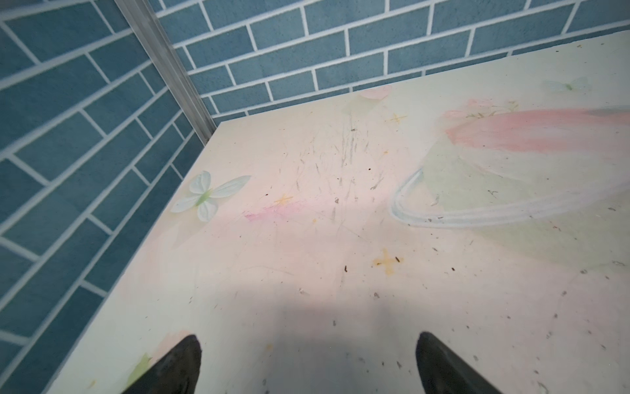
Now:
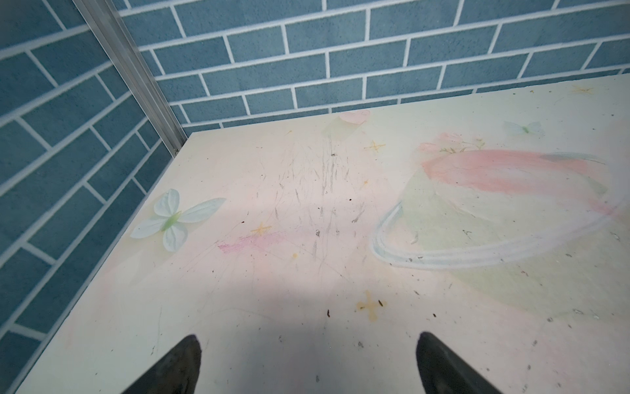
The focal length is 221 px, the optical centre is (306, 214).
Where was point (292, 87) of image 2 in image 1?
[313, 69]
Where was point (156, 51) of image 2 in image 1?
[187, 47]
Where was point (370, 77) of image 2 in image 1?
[391, 51]
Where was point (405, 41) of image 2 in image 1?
[428, 8]
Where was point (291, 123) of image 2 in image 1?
[312, 105]
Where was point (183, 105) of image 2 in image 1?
[212, 97]
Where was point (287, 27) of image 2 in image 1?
[306, 7]
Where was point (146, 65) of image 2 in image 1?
[179, 61]
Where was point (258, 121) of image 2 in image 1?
[280, 106]
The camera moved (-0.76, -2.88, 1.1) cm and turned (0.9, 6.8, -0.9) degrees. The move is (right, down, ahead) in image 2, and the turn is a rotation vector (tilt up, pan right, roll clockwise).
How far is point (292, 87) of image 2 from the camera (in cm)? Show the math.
In image 1: (313, 69)
Lens distortion: small, but non-square pixels can throw off triangulation
Depth by eye: about 38.7 cm
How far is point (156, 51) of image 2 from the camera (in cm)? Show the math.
In image 1: (187, 47)
Lens distortion: small, but non-square pixels can throw off triangulation
Depth by eye: about 35.8 cm
